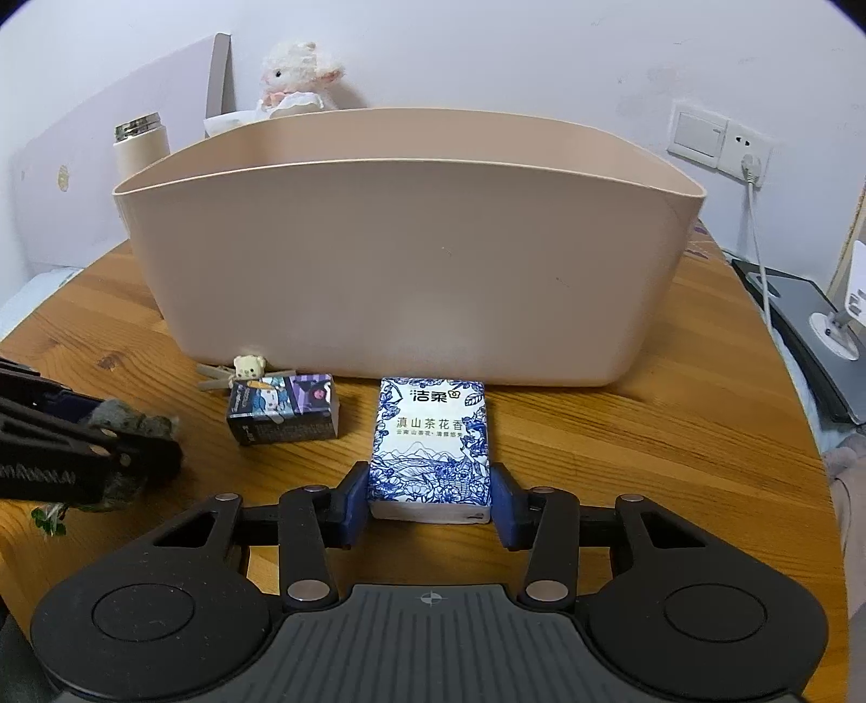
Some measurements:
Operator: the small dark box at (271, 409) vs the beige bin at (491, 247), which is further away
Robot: small dark box
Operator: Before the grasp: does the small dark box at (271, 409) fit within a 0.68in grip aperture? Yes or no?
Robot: No.
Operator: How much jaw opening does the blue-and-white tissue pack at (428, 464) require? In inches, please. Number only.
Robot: 1.6
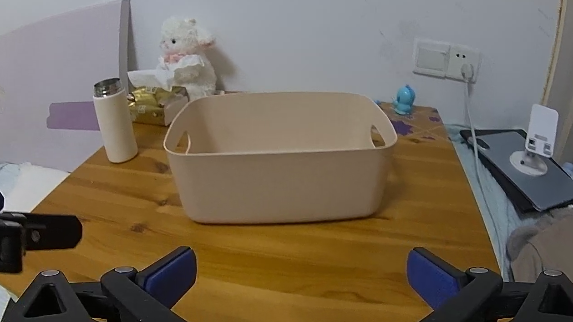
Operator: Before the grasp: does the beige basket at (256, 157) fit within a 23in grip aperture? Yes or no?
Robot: Yes.
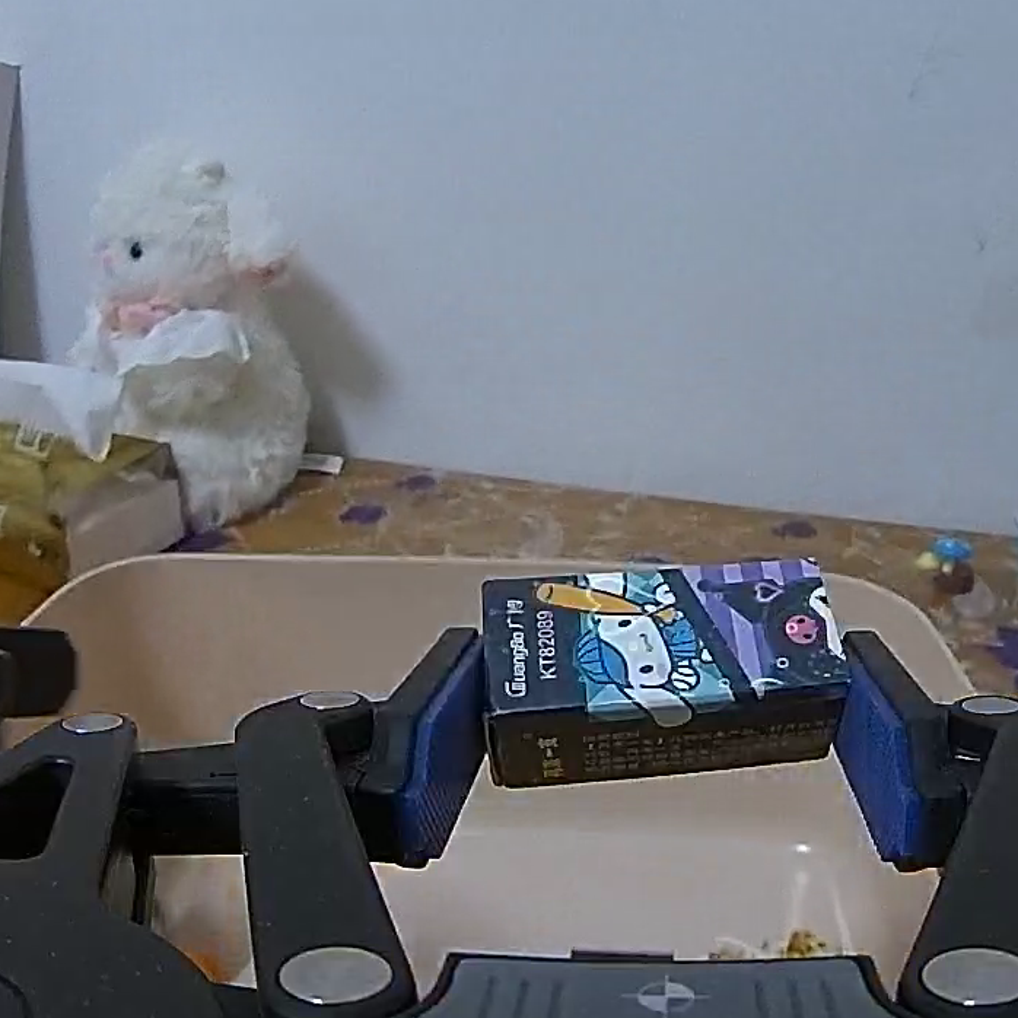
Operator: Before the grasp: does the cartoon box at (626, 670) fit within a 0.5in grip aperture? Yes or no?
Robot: No.
